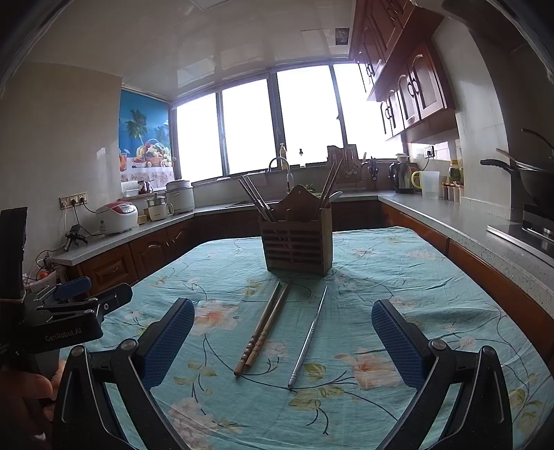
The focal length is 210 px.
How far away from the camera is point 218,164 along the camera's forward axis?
2.164 m

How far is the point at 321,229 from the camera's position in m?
0.384

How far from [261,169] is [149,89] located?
5.303 ft

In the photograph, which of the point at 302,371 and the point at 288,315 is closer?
the point at 302,371

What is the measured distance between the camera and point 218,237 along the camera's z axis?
1.624 m

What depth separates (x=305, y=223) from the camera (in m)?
0.396

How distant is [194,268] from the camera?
1.710ft

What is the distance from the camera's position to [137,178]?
64.41 inches

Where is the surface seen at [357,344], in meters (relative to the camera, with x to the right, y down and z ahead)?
(0.088, 0.126, 0.213)

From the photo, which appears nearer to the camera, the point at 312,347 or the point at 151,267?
the point at 312,347

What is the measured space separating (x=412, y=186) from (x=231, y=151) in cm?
176.4

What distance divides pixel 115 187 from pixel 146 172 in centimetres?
49.1

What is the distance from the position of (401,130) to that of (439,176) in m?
0.510

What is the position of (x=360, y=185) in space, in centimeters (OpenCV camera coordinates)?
(65.3, -41.8, 163.2)

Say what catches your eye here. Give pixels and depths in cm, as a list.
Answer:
- wooden chopsticks (263,329): 26.4 cm
- floral tablecloth (398,270): 36.7 cm
- glossy ceiling (222,66): 156.9 cm
- utensil holder (298,248): 41.9 cm

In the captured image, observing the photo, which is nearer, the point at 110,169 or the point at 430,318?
the point at 430,318

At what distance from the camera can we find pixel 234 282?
42.1 centimetres

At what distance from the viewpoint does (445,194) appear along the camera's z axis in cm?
85.8
